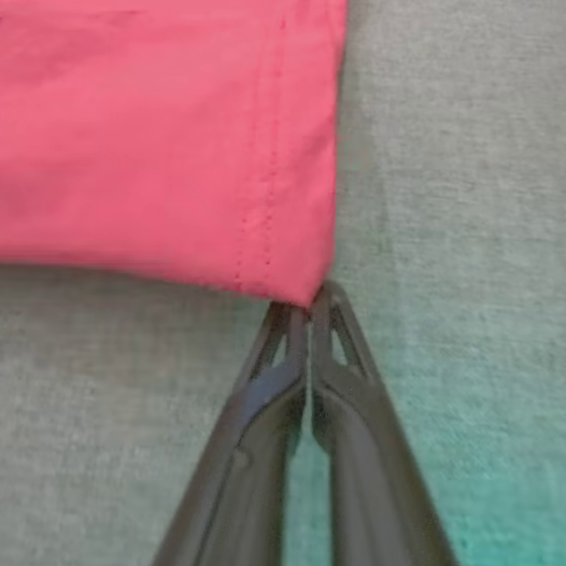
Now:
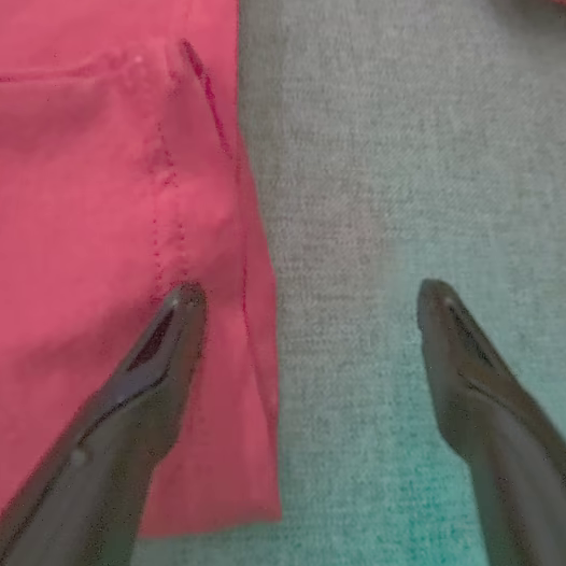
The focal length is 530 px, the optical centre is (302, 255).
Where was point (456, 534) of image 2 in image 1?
out of view
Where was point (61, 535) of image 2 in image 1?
on the gripper
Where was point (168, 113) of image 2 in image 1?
moved
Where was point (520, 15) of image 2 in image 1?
out of view
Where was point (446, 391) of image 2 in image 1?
on the gripper
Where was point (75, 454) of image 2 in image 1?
on the gripper
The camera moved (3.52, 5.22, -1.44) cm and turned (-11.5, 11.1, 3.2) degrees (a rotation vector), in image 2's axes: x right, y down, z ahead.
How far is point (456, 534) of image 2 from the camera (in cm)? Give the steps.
In image 1: out of view, so can't triangulate
Depth ≈ 10.7 cm
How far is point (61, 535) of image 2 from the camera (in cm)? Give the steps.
In image 1: it moves with the camera, so can't triangulate
Depth ≈ 6.0 cm
